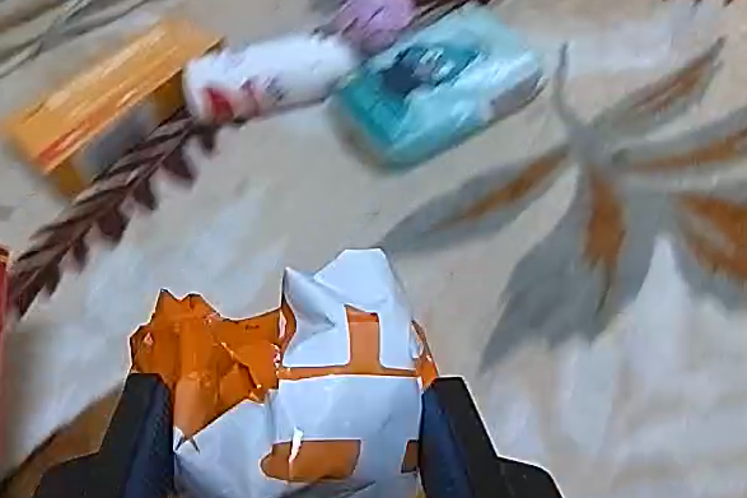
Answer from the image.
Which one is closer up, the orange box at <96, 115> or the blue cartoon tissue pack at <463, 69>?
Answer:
the blue cartoon tissue pack
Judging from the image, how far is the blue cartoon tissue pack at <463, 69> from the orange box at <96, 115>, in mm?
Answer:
160 millimetres
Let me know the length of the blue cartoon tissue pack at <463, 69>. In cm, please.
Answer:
7.7 centimetres
